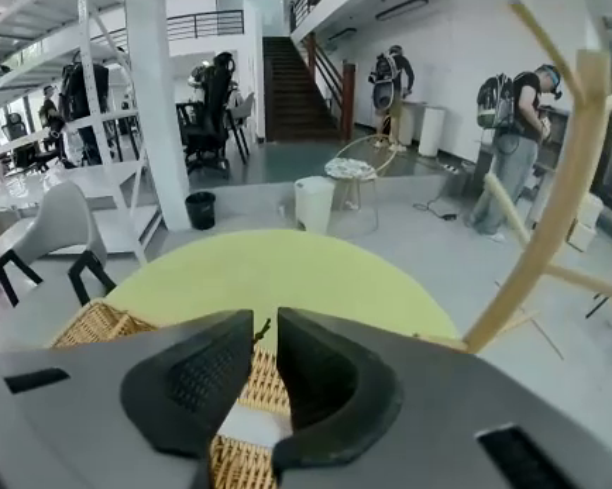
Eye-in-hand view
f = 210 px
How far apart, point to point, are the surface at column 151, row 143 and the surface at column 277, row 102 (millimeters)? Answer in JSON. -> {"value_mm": 3029}
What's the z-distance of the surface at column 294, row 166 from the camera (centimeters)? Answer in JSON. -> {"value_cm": 219.9}
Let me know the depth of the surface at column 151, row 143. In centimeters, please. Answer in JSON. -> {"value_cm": 115.6}
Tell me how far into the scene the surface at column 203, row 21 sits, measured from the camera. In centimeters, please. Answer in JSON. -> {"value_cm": 348.0}
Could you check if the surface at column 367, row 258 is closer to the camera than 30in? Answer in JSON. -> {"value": true}
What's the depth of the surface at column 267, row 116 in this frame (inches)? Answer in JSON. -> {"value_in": 115.5}
